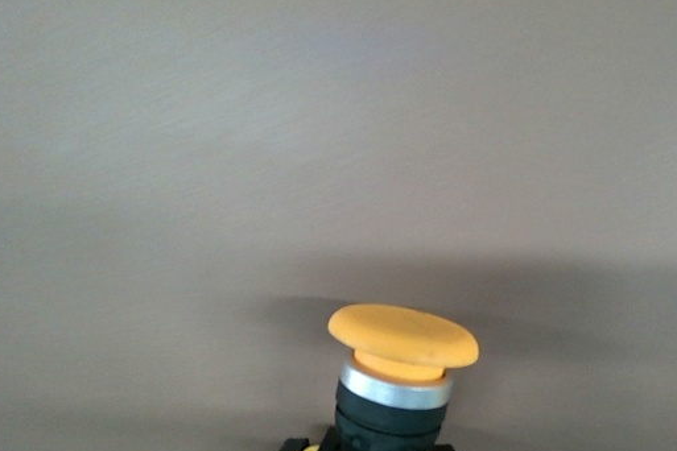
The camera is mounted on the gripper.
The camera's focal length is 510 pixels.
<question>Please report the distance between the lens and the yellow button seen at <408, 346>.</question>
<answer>about 117 mm</answer>
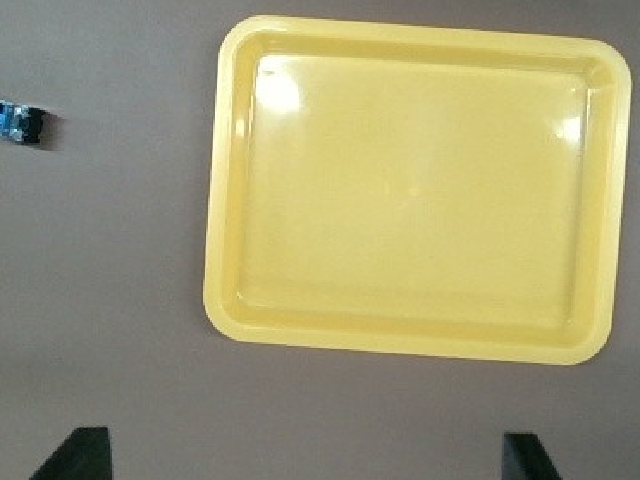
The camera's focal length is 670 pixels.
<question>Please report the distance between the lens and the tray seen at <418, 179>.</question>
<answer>about 563 mm</answer>
